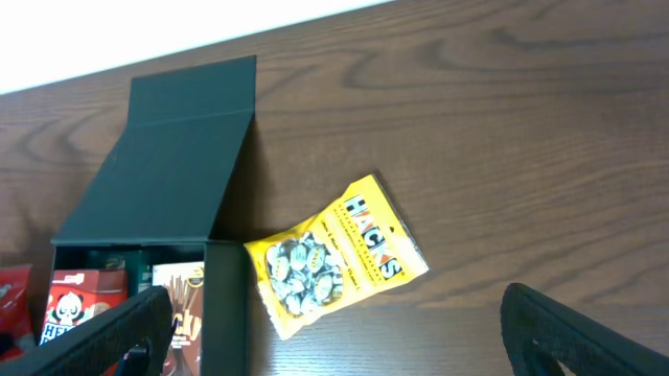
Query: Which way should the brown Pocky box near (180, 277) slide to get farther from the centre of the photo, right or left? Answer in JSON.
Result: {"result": "left"}
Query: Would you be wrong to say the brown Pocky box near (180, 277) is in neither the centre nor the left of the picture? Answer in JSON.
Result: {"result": "yes"}
